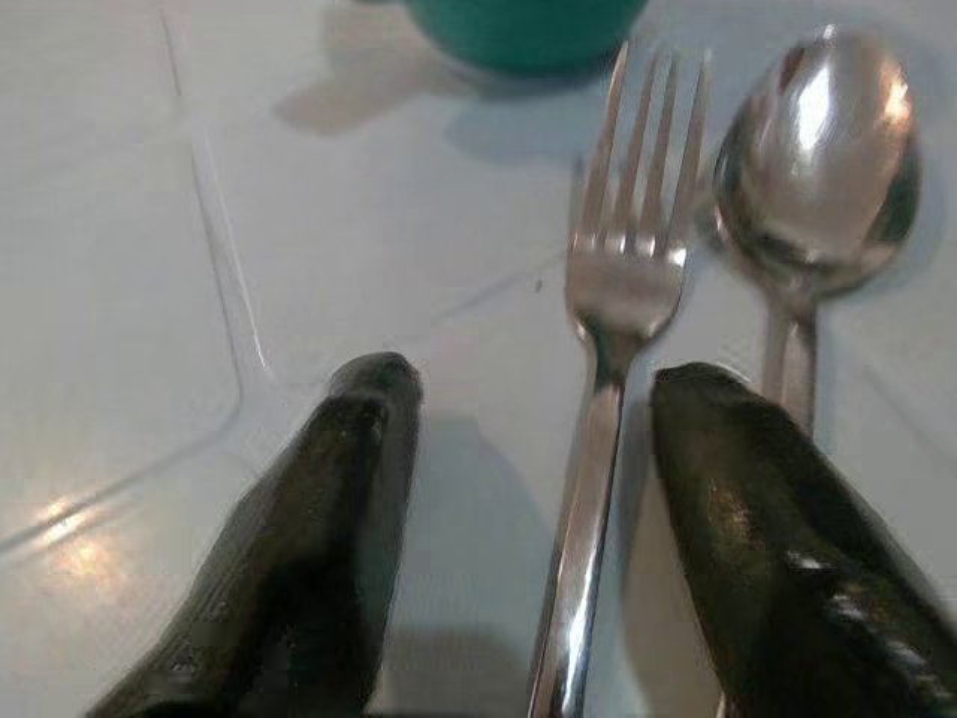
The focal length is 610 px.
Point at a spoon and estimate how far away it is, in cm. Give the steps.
Location: (815, 186)
Endpoints: (715, 174), (890, 259)
Apparent size = √((890 − 715)² + (259 − 174)²) = 195 px
True size ≈ 3.8 cm
Distance from the camera = focal length × true size / apparent size = 610 × 3.8 / 195 = 11.9 cm
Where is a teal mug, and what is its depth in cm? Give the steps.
Location: (500, 36)
Endpoints: (429, 37), (625, 37)
Apparent size = 625 − 429 = 196 px
True size ≈ 5.1 cm
Distance from the camera = focal length × true size / apparent size = 610 × 5.1 / 196 = 15.9 cm
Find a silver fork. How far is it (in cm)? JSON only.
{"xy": [625, 265], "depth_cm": 12.5}
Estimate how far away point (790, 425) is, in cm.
7.5
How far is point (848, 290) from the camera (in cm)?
12.0
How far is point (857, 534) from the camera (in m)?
0.061
